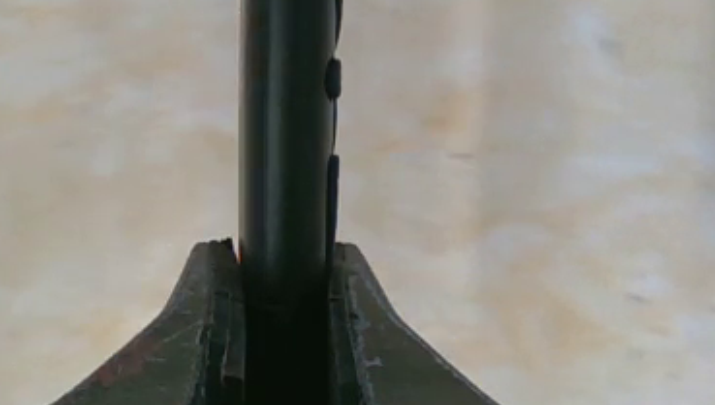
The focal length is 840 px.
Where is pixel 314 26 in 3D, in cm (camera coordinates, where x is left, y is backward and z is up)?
(0.6, -11.6, 2.5)

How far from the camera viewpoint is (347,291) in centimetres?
11.6

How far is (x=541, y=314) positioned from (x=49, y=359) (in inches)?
7.72

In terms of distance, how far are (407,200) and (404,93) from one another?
0.037 m

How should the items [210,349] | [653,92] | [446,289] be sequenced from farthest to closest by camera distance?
[446,289], [653,92], [210,349]

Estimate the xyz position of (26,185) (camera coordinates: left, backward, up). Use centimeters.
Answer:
(13.6, -33.7, 0.7)

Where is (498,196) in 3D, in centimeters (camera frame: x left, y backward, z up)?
(-4.8, -28.9, 0.2)

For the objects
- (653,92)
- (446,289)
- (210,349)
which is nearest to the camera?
(210,349)

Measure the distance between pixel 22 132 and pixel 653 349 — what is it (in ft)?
0.825

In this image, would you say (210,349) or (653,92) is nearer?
(210,349)

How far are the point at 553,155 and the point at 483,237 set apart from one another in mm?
36

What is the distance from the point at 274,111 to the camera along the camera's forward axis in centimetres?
11.6

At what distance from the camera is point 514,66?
11.20 inches

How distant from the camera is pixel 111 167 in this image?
32.6 cm

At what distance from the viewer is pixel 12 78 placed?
13.17 inches

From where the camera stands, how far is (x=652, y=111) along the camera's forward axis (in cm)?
27.5

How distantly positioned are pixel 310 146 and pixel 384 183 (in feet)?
0.595

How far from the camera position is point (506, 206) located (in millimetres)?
289

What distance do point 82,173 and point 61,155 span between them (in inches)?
0.47

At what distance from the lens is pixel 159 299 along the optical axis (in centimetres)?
32.5

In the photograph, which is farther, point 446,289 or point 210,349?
point 446,289

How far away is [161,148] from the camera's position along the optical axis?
32.0cm
